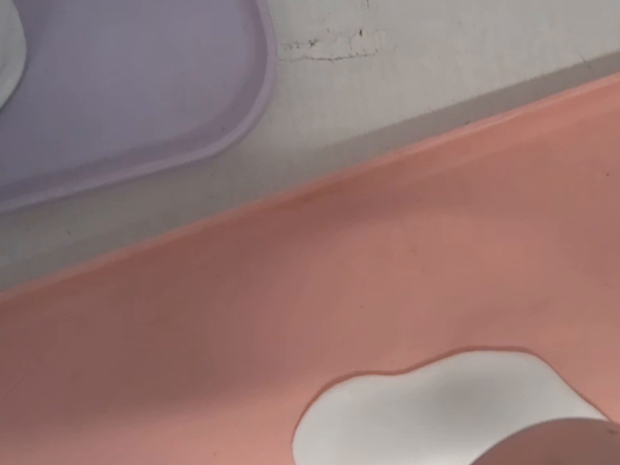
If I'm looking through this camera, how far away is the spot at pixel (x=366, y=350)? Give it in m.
0.200m
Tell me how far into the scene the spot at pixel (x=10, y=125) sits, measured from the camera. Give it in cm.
20.5cm
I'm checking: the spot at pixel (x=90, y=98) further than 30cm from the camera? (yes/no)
No
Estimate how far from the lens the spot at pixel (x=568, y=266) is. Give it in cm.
20.3cm
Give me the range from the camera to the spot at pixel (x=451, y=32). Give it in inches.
8.5in
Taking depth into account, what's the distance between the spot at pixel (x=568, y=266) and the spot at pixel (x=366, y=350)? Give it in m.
0.086m
